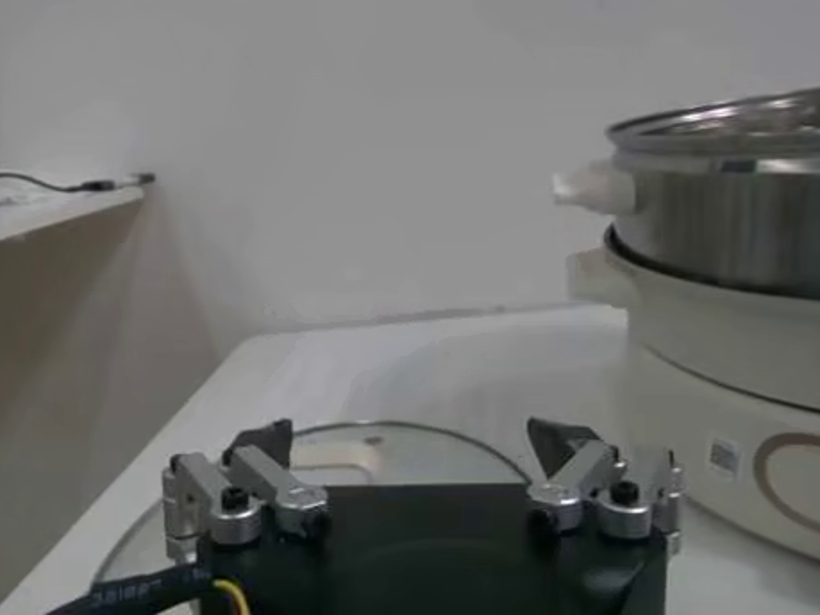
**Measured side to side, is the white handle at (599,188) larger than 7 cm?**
No

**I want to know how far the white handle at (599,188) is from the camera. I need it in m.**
About 0.338 m

